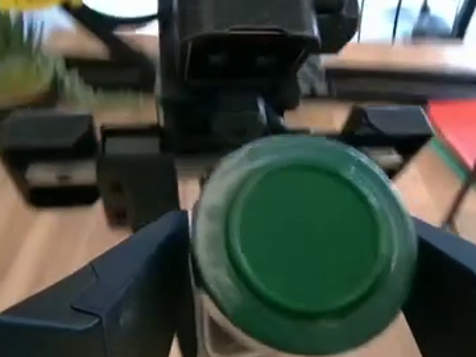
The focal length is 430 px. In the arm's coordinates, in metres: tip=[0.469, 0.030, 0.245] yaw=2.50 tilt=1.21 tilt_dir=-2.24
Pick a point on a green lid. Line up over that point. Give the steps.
Green lid: pixel (301, 239)
Going straight down, the gripper lands at: (289, 227)
Error right in the picture ≈ -0.002 m
Error up in the picture ≈ -0.020 m
Picture right, in the arm's axes = (cos(yaw), sin(yaw)) = (cos(2.50), sin(2.50)) = (-0.801, 0.598)
Picture up, in the arm's axes = (-sin(yaw), cos(yaw)) = (-0.598, -0.801)
Move = error right · picture right + error up · picture up = -0.002 · (-0.801, 0.598) + (-0.020) · (-0.598, -0.801) = (0.014, 0.015) m
Target = tip + move = (0.469, 0.030) + (0.014, 0.015) = (0.483, 0.045) m
Distance to move = √(0.014² + 0.015²) = 0.021 m
Lined up before the move (within 0.02 m)? 0.021 ≥ 0.02, so no
